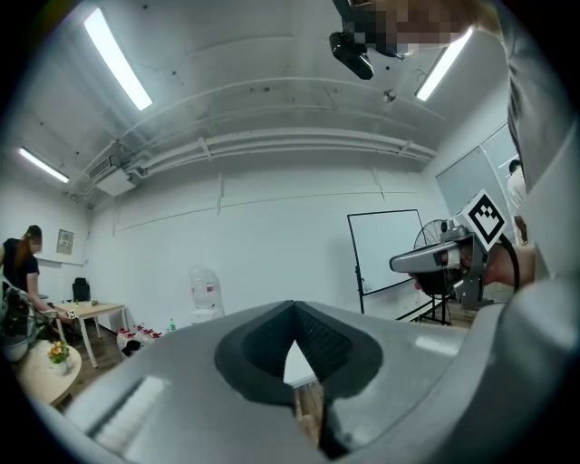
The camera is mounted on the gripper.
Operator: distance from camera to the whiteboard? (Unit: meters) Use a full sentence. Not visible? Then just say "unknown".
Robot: By my estimate, the whiteboard is 1.33 m from the camera.
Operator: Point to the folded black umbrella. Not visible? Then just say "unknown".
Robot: unknown
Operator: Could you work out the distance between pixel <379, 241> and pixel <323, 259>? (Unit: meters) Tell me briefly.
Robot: The estimated distance from pixel <323, 259> to pixel <379, 241> is 0.66 m.
